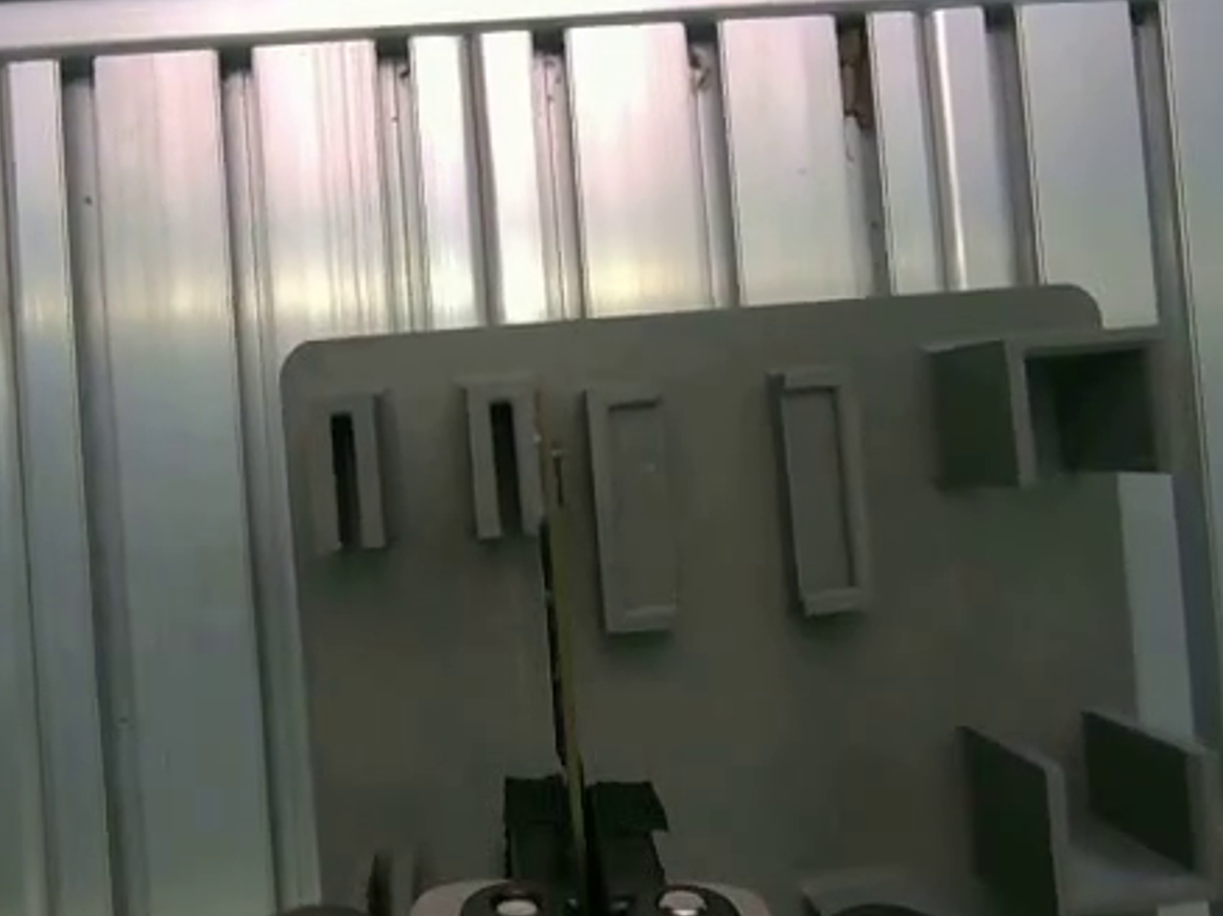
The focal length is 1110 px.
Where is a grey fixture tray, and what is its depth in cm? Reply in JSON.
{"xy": [839, 526], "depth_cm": 26.4}
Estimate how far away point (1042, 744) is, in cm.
27.3
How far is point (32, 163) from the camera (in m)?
0.276
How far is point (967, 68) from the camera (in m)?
0.287
